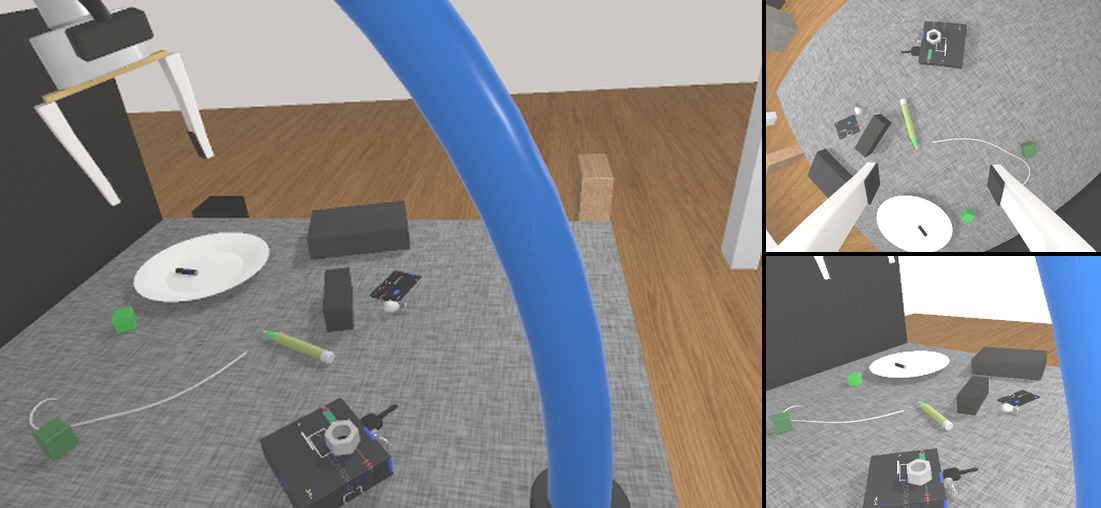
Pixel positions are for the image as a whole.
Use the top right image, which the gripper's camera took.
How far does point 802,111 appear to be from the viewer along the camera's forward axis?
1.672ft

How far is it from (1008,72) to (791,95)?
734mm

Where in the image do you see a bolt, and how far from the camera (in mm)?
(919, 38), 412 mm

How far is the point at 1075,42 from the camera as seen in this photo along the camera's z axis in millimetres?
354

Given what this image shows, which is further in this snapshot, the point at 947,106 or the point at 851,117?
the point at 851,117

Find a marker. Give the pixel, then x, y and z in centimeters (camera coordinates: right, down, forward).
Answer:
(908, 121), at (-6.2, -1.2, 43.9)

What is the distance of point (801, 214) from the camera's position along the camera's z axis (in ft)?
5.533

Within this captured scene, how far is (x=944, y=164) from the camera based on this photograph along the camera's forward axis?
0.458 meters

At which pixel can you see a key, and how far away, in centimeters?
[913, 51], 42.5 centimeters

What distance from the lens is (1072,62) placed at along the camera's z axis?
366mm

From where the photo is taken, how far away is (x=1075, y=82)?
1.224 ft

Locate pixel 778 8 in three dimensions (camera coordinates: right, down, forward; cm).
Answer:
(-207.1, -156.4, 131.0)

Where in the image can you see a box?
(946, 46)

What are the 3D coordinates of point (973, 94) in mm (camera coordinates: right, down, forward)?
(98, -76, 423)

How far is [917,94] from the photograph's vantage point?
0.443 m

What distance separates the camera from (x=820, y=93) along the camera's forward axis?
1.598 ft

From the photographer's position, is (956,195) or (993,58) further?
(956,195)

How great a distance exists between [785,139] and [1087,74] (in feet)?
8.137

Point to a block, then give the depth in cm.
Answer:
(872, 134), 43.0 cm

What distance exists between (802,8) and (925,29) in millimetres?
2061

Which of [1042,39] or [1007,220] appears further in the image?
[1007,220]

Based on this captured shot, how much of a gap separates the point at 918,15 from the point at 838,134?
418 millimetres

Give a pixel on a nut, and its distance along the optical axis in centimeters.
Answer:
(932, 33), 37.9 centimeters
